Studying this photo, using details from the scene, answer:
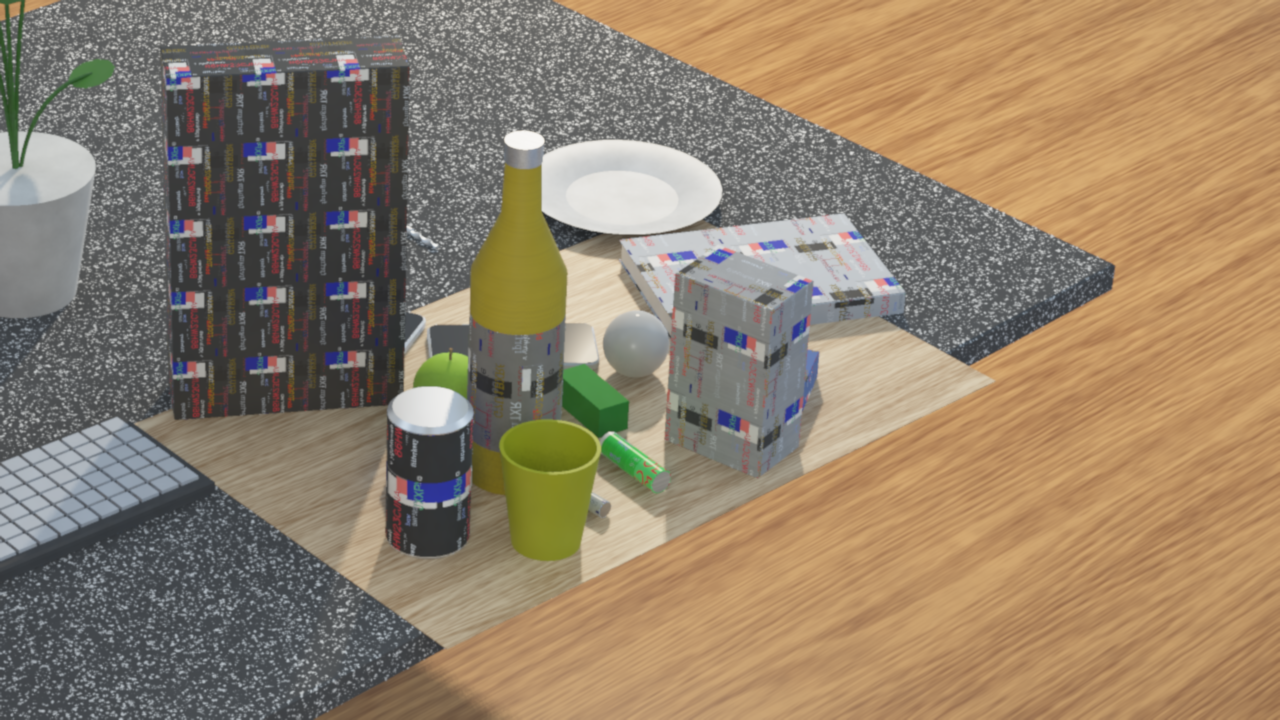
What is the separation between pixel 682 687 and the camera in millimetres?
3485

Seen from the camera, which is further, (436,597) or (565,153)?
(565,153)

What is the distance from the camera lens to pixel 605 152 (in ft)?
10.426

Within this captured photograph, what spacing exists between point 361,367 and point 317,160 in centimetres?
19.9

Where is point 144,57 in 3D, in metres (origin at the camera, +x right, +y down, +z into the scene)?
(-0.492, -0.300, 3.329)

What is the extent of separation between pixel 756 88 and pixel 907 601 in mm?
1239

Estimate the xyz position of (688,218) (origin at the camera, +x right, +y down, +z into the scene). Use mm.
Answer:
(44, -130, 3071)

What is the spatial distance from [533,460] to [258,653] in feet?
0.922

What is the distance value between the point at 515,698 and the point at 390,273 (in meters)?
0.842

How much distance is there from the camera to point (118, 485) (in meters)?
2.642

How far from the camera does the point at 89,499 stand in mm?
2623

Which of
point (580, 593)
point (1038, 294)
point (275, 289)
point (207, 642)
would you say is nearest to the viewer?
point (207, 642)

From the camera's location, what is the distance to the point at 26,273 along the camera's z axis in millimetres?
2856

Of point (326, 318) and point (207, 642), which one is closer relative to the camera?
point (207, 642)

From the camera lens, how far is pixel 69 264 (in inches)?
113.42

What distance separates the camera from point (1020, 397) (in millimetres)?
4017

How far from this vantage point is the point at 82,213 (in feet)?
9.394
